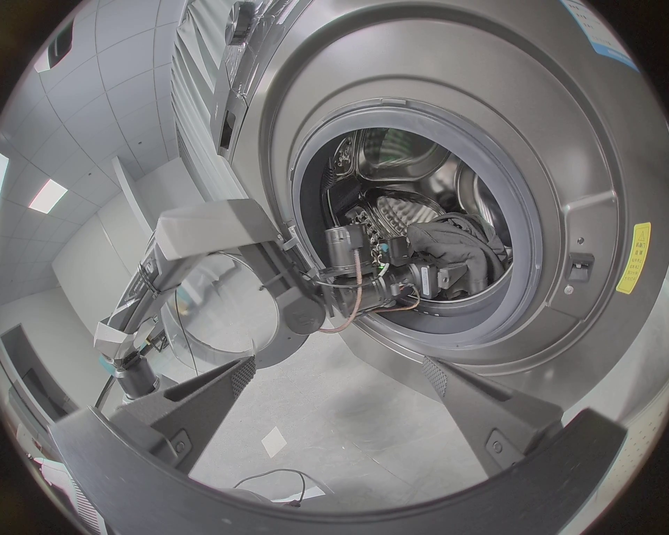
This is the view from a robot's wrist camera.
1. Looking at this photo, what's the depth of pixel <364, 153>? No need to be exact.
0.44 meters from the camera.
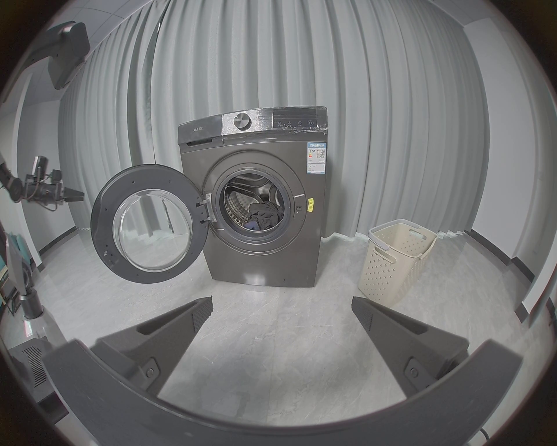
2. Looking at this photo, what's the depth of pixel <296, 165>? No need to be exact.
0.52 meters from the camera.
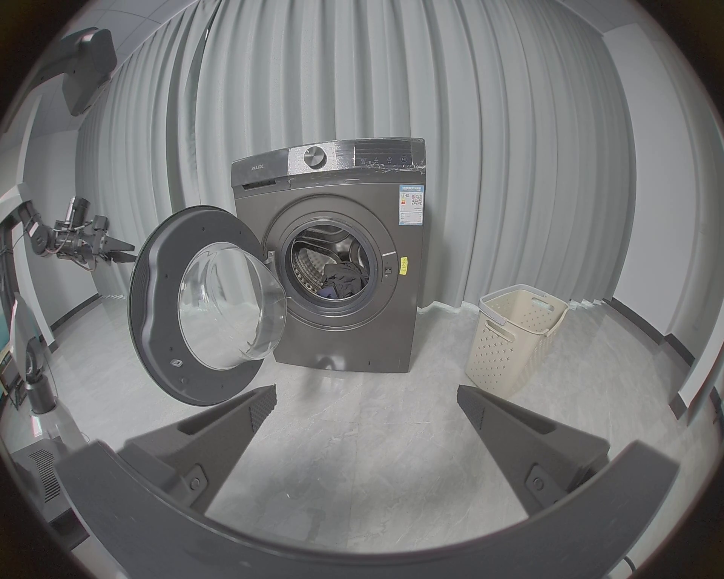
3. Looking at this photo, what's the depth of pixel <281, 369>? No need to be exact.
0.80 meters from the camera.
